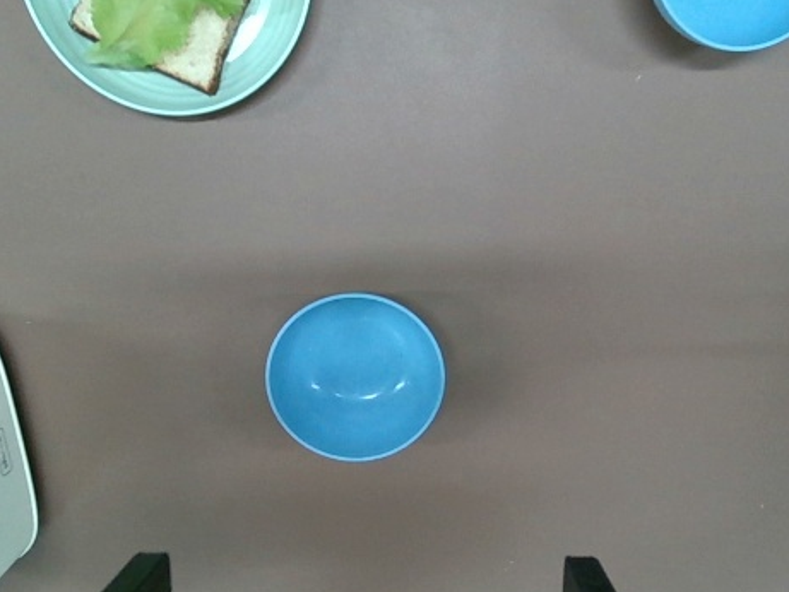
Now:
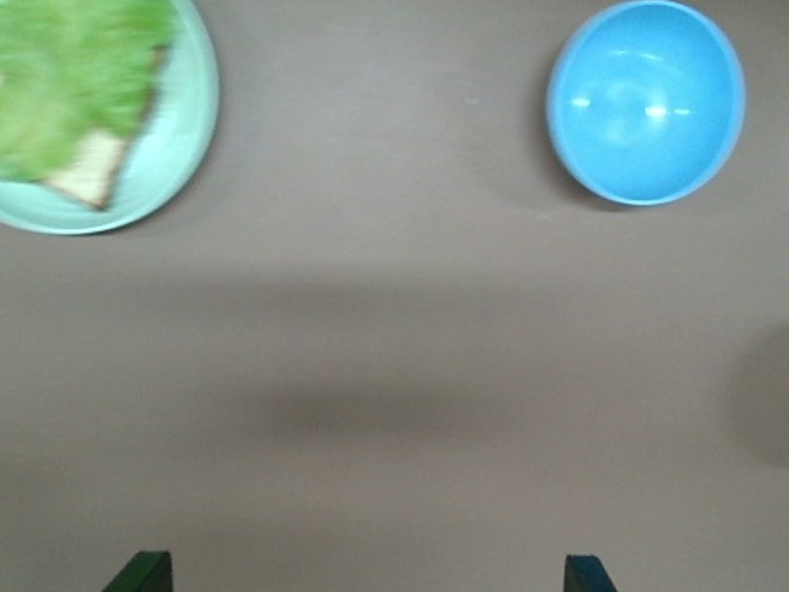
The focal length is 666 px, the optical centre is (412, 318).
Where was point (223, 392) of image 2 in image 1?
[330, 269]
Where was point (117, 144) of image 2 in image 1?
[222, 24]
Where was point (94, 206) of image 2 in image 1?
[204, 89]
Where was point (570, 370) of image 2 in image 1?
[668, 235]
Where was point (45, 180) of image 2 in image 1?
[158, 65]
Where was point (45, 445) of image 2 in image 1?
[168, 326]
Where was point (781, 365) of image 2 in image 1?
out of view
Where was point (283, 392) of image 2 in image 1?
[387, 267]
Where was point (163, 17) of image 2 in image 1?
out of view
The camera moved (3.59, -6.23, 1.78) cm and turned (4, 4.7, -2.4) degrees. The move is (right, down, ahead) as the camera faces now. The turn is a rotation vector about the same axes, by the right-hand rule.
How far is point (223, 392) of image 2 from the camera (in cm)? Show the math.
Match in image 1: (330, 269)
Lens distortion: small
With the camera's turn undone = (330, 269) rotated by (-4, -4.7, 2.4) degrees = (275, 311)
Disparity in y = 311 - 392 = -81 px
Pixels from centre = 311 - 318 = -7 px
Depth = (focal length * move down - pixels from centre * move ahead) / disparity = (666 * (-6.23) - (-7) * 1.78) / (-81) = (-4149.18 - (-12.46)) / (-81) = -4136.72 / (-81) = 51.1 cm
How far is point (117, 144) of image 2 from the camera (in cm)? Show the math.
Match in image 1: (222, 24)
Lens distortion: small
With the camera's turn undone = (222, 24) rotated by (-4, -4.7, 2.4) degrees = (179, 62)
Disparity in y = 62 - 144 = -82 px
Pixels from centre = 62 - 318 = -256 px
Depth = (focal length * move down - pixels from centre * move ahead) / disparity = (666 * (-6.23) - (-256) * 1.78) / (-82) = (-4149.18 - (-455.68)) / (-82) = -3693.5 / (-82) = 45.0 cm
